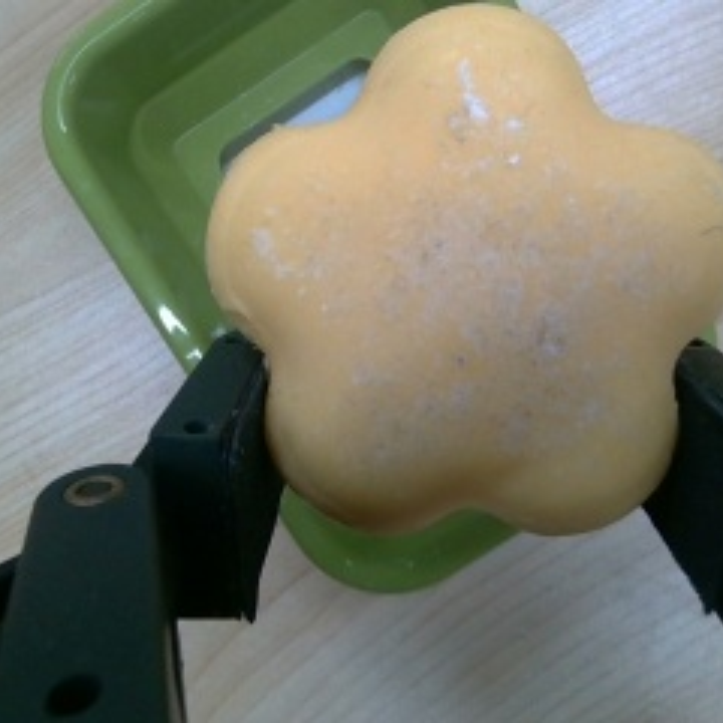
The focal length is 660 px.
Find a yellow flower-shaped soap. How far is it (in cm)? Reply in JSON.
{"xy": [480, 242], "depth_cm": 7.2}
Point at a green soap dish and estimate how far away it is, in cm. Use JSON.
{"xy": [182, 73], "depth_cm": 14.8}
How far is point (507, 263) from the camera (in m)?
0.072
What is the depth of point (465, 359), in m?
0.073
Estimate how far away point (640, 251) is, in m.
0.072
